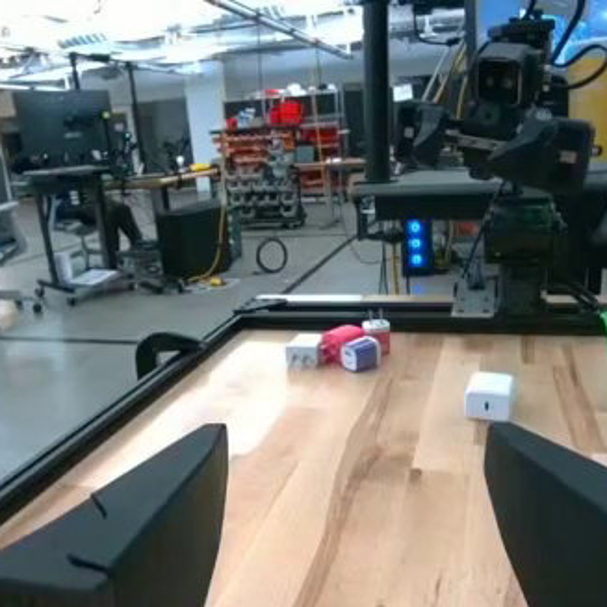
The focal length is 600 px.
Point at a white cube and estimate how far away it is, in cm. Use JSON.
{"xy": [492, 387], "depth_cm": 52.2}
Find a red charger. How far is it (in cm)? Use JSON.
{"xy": [348, 333], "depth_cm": 68.1}
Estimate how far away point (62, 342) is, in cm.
362.2
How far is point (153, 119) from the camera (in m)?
4.846
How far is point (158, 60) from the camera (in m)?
4.710
